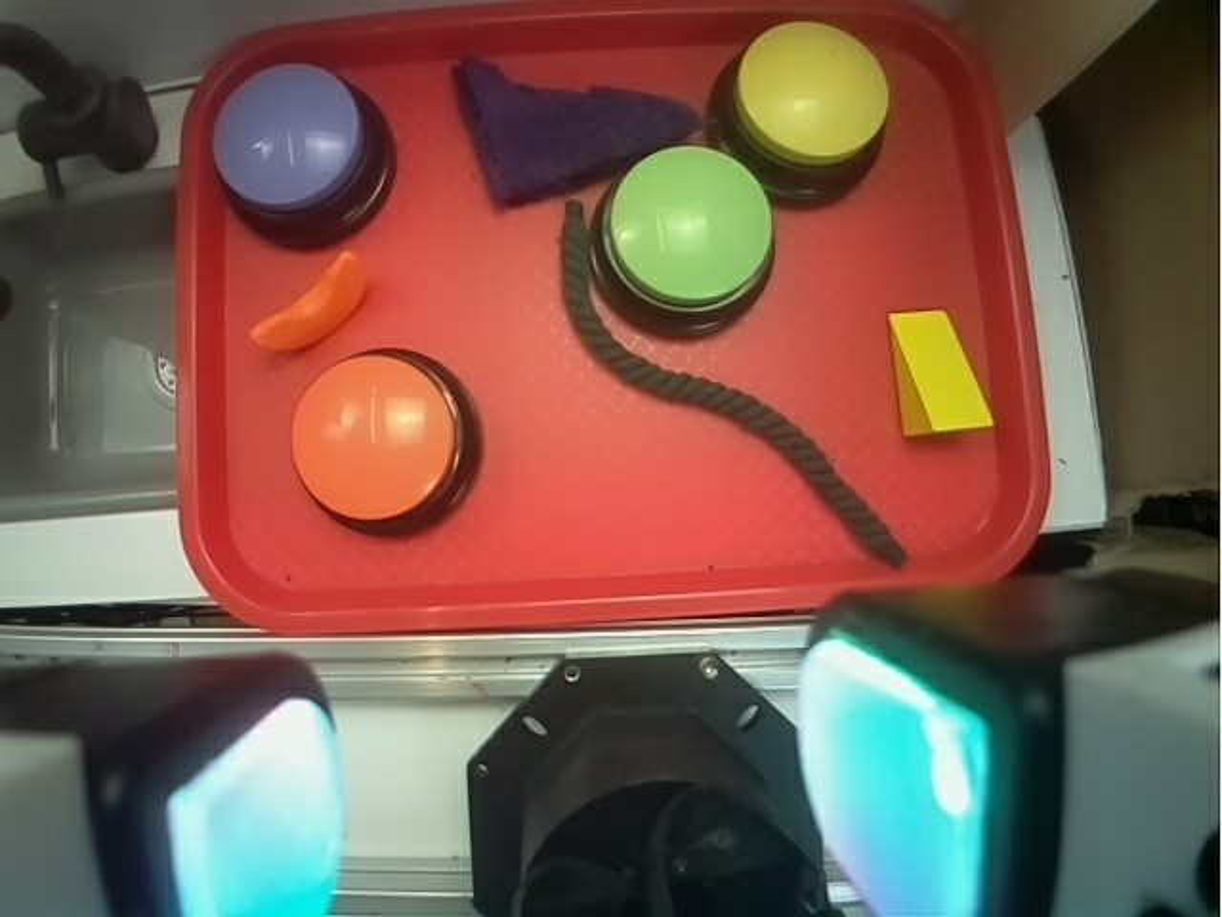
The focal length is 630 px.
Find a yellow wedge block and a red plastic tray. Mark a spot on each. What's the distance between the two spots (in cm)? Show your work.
Yellow wedge block: pixel (936, 373), depth ≈ 29.5 cm
Red plastic tray: pixel (575, 556), depth ≈ 30.7 cm
Difference across the image ≈ 19.4 cm
Depth difference = 30.7 - 29.5 = 1.2 cm
Distance = sqrt(difference across the image^2 + depth difference^2) = sqrt(19.4^2 + 1.2^2) = 19.4 cm
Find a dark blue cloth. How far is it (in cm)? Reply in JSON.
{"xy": [554, 127], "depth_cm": 30.5}
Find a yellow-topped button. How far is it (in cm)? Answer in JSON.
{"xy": [812, 92], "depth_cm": 27.6}
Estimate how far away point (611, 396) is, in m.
0.31
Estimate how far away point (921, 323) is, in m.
0.30
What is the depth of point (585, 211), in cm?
31.1
